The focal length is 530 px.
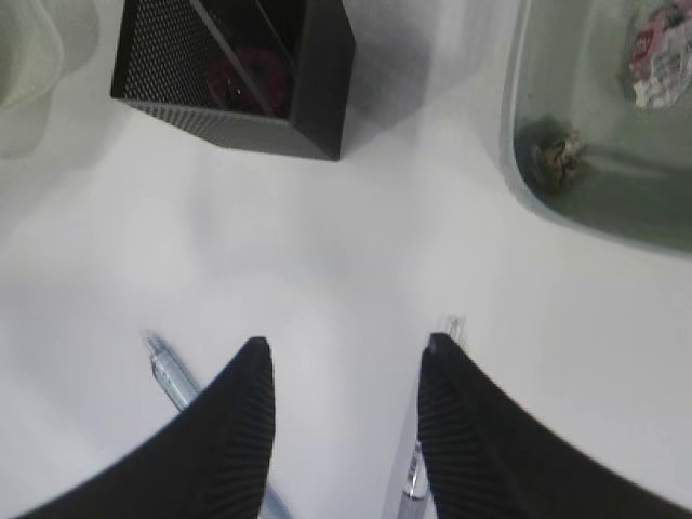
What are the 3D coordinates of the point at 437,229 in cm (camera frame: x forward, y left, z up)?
(29.1, -4.9, 0.5)

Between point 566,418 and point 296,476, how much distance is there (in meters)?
0.150

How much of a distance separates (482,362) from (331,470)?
104mm

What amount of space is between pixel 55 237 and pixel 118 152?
65 millimetres

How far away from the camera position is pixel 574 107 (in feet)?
0.917

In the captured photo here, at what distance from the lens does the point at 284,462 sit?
0.990ft

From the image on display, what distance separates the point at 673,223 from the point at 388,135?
0.152 m

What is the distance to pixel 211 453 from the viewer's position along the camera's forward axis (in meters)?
0.074

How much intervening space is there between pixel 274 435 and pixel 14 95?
12.22 inches

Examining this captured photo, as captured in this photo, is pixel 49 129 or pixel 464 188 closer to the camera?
pixel 464 188

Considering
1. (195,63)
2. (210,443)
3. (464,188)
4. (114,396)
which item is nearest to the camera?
(210,443)

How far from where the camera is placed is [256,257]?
30.5 centimetres

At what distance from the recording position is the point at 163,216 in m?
0.314

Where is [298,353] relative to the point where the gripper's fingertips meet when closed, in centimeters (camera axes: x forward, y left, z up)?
(18.0, 2.7, -3.9)

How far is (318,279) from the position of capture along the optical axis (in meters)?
0.300

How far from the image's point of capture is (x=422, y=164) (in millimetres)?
293

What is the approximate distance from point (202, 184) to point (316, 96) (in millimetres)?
115

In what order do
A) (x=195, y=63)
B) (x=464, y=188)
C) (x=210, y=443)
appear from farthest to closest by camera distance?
(x=464, y=188) > (x=195, y=63) > (x=210, y=443)

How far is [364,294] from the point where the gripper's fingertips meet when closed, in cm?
17.6

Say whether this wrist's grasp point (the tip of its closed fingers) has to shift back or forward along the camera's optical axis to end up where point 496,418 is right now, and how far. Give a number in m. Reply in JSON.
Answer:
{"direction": "back", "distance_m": 0.039}

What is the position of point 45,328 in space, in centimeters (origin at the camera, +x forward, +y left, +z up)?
(32.5, 18.3, -5.4)

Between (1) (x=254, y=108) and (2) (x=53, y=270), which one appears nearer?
(1) (x=254, y=108)

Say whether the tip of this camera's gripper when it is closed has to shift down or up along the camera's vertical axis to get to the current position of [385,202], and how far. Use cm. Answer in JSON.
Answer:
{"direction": "up", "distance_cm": 4.6}

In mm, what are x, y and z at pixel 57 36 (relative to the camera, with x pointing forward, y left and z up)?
(270, 147, 103)

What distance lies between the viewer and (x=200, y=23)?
0.843ft

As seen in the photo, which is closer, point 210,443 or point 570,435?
point 210,443

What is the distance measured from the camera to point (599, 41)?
278mm
